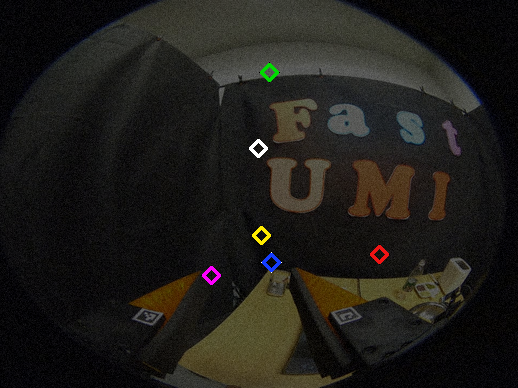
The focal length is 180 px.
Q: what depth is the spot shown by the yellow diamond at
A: approx. 0.934m
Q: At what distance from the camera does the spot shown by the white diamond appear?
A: approx. 0.943m
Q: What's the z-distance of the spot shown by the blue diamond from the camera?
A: approx. 0.911m
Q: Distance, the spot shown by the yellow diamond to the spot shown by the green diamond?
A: approx. 1.255m
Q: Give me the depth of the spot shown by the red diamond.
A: approx. 0.658m
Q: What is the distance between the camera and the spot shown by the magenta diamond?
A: approx. 0.798m
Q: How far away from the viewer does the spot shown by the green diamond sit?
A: approx. 0.944m
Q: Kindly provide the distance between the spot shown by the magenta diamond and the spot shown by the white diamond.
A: approx. 0.838m
